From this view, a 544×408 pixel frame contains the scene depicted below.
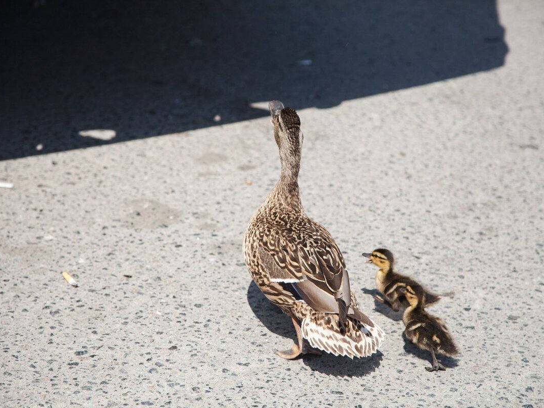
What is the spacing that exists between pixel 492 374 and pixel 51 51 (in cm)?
926

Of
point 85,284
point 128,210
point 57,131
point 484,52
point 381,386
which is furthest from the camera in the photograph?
point 484,52

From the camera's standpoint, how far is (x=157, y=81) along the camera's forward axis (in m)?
14.5

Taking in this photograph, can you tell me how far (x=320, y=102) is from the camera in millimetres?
14083

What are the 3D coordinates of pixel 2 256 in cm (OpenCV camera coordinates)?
(-194, 38, 910)

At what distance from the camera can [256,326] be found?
27.0 feet

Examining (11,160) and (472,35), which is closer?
(11,160)

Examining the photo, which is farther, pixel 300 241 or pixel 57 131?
pixel 57 131

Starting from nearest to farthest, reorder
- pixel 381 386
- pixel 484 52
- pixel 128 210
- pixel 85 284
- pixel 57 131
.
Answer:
1. pixel 381 386
2. pixel 85 284
3. pixel 128 210
4. pixel 57 131
5. pixel 484 52

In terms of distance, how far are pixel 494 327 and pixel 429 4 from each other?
39.1 feet

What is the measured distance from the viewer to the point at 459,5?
64.7ft

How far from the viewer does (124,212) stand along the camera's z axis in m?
10.3

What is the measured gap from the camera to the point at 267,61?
51.4 ft

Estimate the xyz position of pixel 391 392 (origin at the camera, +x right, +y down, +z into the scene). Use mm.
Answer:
(686, 1082, 7227)

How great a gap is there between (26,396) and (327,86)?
27.8 ft

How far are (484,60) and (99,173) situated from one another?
6902 mm

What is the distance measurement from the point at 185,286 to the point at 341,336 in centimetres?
206

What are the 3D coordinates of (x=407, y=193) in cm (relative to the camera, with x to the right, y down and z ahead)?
(122, -9, 1132)

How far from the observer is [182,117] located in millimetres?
13162

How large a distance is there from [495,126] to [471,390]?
22.2ft

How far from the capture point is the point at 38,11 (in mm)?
17627

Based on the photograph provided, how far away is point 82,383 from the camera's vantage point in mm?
7104
